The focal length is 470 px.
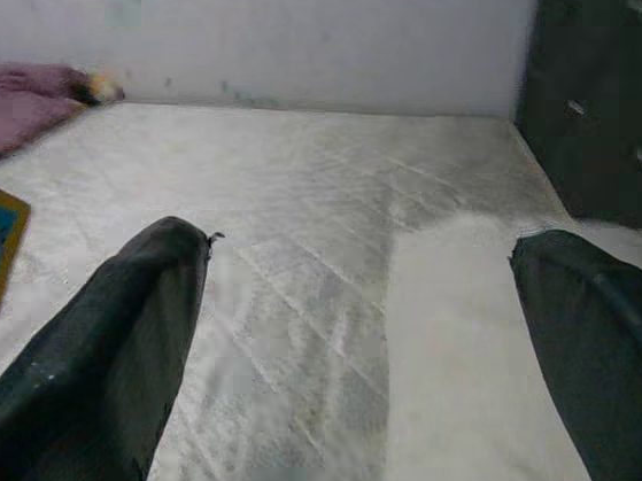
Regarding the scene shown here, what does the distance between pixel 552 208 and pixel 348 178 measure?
401mm

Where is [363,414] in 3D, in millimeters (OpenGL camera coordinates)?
(47, -190, -517)

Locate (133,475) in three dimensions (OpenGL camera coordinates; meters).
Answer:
(-0.027, -0.034, -0.069)

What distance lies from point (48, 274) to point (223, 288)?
0.913ft

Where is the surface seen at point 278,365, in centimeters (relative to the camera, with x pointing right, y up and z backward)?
(-5.1, -15.1, -57.3)

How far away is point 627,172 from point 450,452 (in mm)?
532

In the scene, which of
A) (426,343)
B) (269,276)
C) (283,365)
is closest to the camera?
(426,343)

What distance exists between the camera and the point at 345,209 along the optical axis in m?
0.882

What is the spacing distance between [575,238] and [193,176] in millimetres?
982

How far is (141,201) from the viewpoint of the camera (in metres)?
0.914

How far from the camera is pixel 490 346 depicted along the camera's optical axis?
396mm

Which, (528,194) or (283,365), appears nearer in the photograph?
(283,365)

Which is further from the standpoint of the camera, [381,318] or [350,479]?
[381,318]

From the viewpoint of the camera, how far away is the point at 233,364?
0.574 m

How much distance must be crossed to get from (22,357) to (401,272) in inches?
22.50

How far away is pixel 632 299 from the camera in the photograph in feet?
0.226

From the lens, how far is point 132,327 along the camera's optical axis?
64 millimetres

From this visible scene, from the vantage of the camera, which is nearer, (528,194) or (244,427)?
(244,427)

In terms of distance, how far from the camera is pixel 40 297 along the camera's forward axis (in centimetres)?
68.1

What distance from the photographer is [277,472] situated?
462 millimetres

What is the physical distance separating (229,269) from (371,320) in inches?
9.43

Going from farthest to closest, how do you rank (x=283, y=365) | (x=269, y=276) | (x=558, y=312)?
(x=269, y=276), (x=283, y=365), (x=558, y=312)

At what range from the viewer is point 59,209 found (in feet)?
2.937
